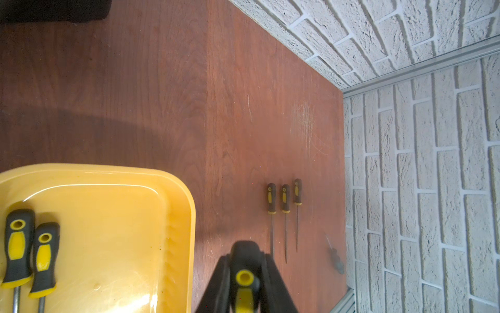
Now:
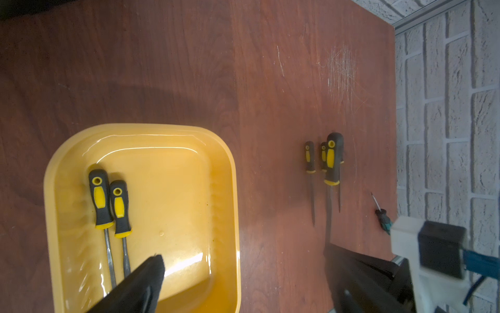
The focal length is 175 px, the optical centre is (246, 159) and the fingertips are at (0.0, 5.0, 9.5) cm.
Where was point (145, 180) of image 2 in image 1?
[86, 221]
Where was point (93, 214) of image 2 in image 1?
[3, 268]
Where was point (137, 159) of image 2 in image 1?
[81, 197]
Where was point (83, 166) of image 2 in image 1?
[3, 204]
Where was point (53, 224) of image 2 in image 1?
out of view
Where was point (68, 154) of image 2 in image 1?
out of view
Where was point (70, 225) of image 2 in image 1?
out of view
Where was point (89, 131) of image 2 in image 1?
[18, 171]
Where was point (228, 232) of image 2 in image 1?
[180, 283]
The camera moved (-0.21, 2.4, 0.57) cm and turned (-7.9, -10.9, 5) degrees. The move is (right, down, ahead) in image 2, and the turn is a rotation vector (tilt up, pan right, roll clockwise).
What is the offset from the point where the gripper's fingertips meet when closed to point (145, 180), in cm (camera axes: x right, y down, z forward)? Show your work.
Same point in image 1: (86, 221)
Lens distortion: small, but non-square pixels can throw off triangulation
Depth by eye ~ 22.2 cm
Right of the camera ~ -12.9 cm
Down from the camera ~ 2.4 cm
Offset = (right, down, depth) - fingertips = (-12.9, 2.4, 22.2) - (0.0, 5.0, 9.5) = (-12.9, -2.6, 12.7) cm
If I closed now, would that point be between the fingertips? no
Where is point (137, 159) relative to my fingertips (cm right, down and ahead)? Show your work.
Same point in image 1: (81, 197)
Lens distortion: small, but non-square pixels can throw off triangulation
Depth by eye ~ 21.8 cm
Right of the camera = (x - centre x) * depth / focal length = (137 - 246) * 21.8 / 175 = -13.6 cm
Down from the camera = (y - centre y) * depth / focal length = (159 - 159) * 21.8 / 175 = 0.0 cm
Offset = (right, down, depth) - fingertips = (-13.6, 0.0, 21.8) - (0.0, 5.0, 9.5) = (-13.6, -5.0, 12.3) cm
If I closed now, would that point be between the fingertips? no
